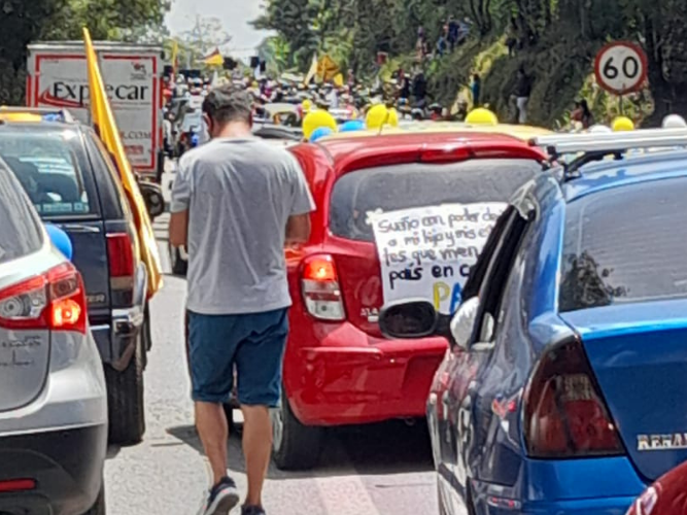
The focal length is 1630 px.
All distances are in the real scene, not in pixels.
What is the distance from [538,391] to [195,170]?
2915 mm

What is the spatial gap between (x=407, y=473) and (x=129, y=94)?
21.9 meters

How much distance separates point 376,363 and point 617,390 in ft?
12.2

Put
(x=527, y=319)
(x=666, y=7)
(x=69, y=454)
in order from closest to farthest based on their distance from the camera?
(x=527, y=319) → (x=69, y=454) → (x=666, y=7)

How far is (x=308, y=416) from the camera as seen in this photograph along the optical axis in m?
7.88

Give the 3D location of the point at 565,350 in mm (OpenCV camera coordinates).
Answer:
(563, 236, 4105)

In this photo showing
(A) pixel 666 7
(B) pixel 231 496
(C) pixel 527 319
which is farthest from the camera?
(A) pixel 666 7

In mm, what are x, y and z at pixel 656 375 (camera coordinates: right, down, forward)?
(777, 293, 4024)

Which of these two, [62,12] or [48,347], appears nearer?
[48,347]

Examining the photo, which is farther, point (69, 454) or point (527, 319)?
point (69, 454)

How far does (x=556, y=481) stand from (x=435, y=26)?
59440 millimetres

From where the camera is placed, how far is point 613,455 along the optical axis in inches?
160

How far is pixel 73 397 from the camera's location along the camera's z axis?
18.4 feet

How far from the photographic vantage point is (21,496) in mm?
5442

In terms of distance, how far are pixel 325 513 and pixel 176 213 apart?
158 centimetres

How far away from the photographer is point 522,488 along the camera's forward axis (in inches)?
162

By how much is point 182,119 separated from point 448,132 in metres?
33.5

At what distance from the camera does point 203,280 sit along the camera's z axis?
6.70 meters

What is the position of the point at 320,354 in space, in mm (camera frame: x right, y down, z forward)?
(-108, 466, 7776)

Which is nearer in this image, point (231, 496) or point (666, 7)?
point (231, 496)

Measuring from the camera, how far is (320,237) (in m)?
7.97

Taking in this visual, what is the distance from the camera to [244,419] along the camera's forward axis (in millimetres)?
6831

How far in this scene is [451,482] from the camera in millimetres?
5316
